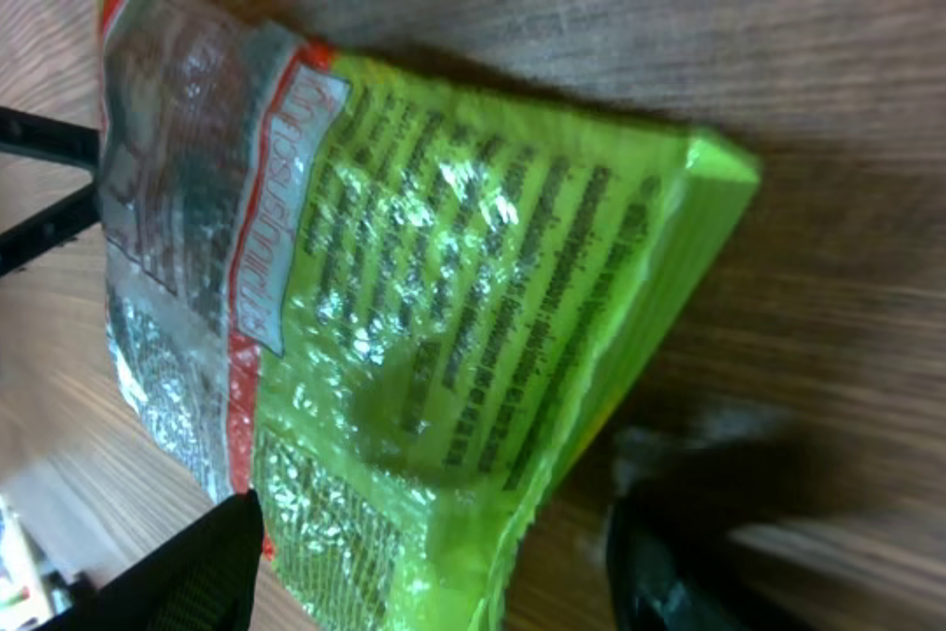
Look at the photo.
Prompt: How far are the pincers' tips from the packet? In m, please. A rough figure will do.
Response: roughly 0.05 m

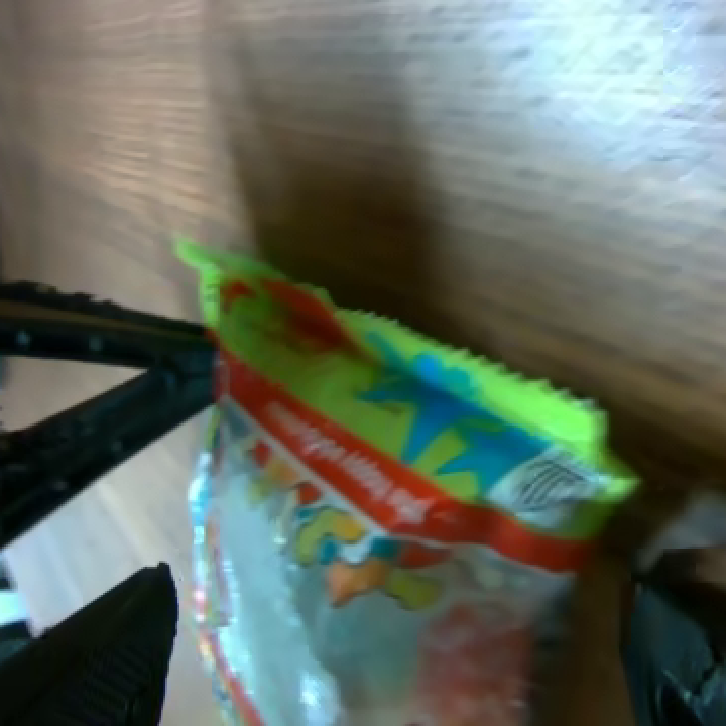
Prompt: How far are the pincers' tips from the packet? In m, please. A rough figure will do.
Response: roughly 0.02 m

